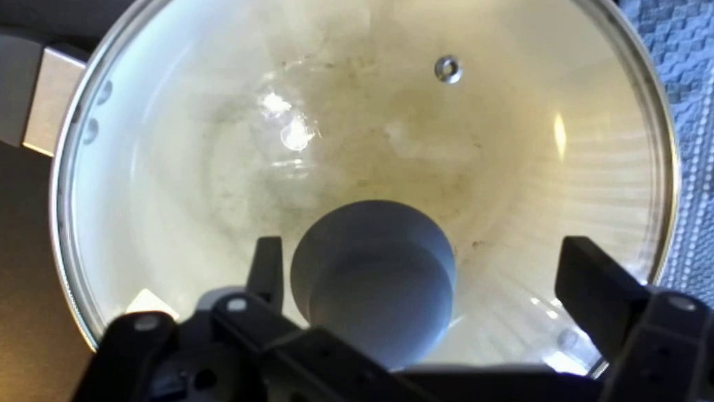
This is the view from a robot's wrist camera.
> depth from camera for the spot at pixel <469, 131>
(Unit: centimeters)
around 27.6 cm
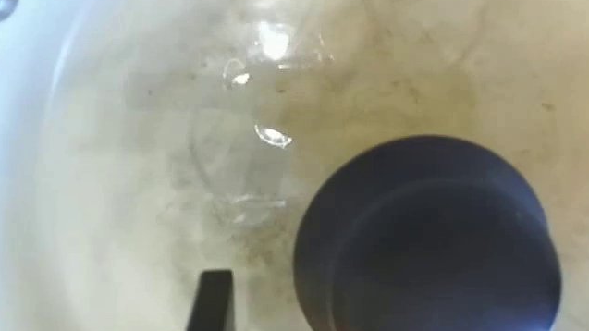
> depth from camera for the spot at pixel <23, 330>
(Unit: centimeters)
around 22.7 cm
